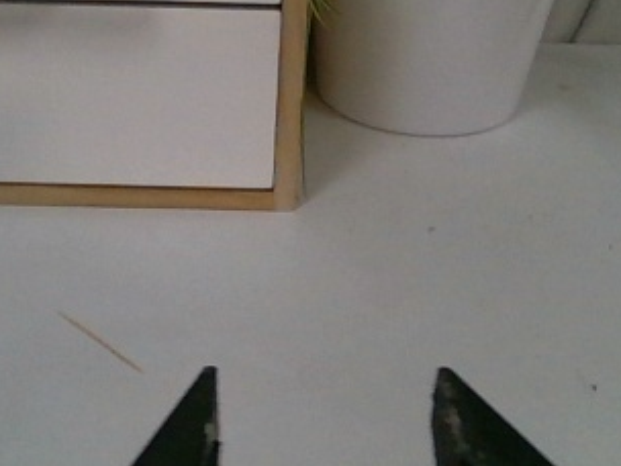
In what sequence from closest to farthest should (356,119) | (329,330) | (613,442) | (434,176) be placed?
(613,442) < (329,330) < (434,176) < (356,119)

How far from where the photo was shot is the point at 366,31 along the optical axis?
1.642ft

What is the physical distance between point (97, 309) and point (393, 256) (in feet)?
0.498

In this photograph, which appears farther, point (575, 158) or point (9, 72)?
point (575, 158)

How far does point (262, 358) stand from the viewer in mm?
355

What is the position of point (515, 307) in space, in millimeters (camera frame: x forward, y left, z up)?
(398, -97, -35)

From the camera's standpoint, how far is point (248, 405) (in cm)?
33.2

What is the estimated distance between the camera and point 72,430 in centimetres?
31.5

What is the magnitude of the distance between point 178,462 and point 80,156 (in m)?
0.365

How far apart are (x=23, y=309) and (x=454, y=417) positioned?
12.48 inches

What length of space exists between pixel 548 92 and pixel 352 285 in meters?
0.290

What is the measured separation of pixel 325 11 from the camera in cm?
51.3

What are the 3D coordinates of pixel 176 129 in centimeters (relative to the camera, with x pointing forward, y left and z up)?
(41.6, 7.0, 5.3)

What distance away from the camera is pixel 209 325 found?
0.370m

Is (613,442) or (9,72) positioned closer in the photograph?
(613,442)

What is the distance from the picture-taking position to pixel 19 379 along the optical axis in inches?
13.15

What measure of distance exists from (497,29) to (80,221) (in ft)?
0.882

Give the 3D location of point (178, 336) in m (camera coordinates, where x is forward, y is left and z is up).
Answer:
(0.363, 0.059, -0.046)

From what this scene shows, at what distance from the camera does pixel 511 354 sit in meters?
0.370

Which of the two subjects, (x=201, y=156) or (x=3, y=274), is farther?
(x=201, y=156)

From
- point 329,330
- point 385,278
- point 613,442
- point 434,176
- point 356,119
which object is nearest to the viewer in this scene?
point 613,442

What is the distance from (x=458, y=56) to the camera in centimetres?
50.1

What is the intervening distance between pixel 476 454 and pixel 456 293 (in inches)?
12.77
